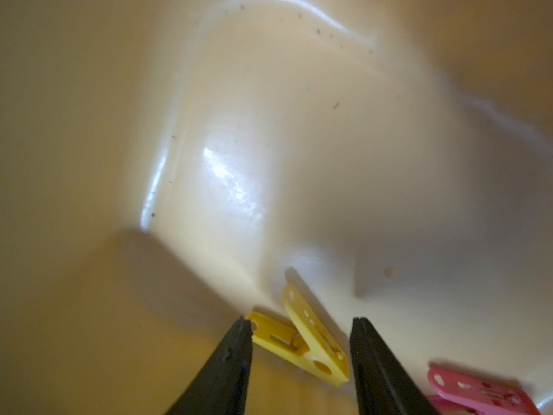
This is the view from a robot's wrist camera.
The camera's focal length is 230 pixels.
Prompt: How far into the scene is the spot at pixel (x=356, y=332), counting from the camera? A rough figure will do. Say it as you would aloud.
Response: three inches

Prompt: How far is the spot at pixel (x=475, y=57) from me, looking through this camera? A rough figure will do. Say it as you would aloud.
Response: three inches

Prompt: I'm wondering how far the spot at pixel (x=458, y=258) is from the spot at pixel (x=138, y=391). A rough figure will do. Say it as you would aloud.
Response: five inches

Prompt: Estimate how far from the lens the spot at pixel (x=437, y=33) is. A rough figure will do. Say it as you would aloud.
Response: three inches

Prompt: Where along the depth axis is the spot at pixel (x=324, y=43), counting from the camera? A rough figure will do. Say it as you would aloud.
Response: three inches

